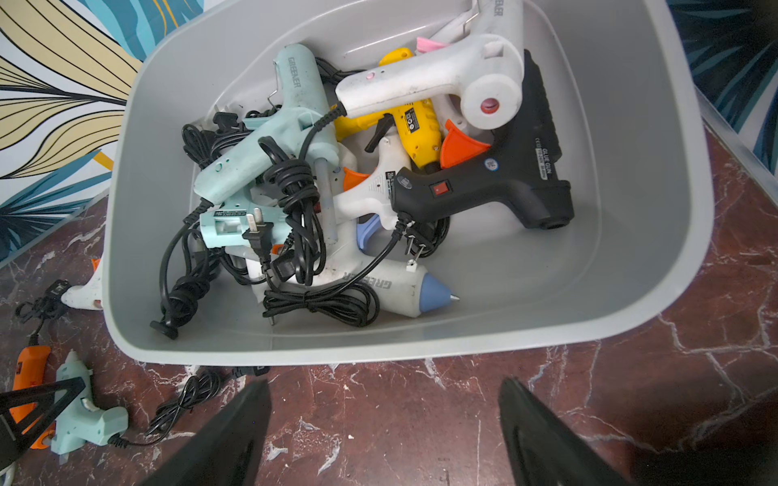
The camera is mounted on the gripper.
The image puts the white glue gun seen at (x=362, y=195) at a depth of 0.244 meters.
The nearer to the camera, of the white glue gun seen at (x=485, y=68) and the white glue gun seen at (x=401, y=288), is the white glue gun seen at (x=485, y=68).
